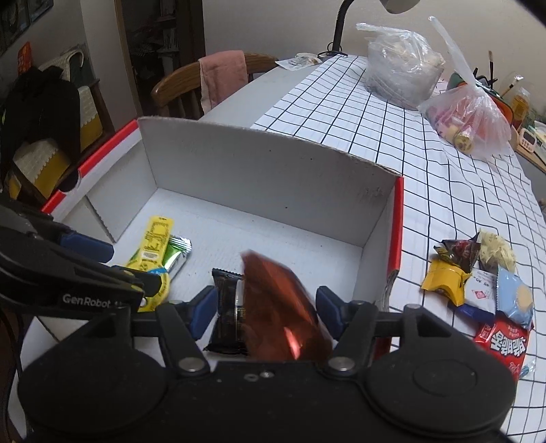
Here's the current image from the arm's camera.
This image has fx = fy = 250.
How much further from the camera does the surface at (405, 149) appear to be than the surface at (316, 231)?

12.6 centimetres

Of the surface at (57, 294) and the surface at (408, 363), which sits deeper in the scene?

the surface at (57, 294)

Give the depth of the surface at (96, 50) relative to the camera.

110.8 centimetres

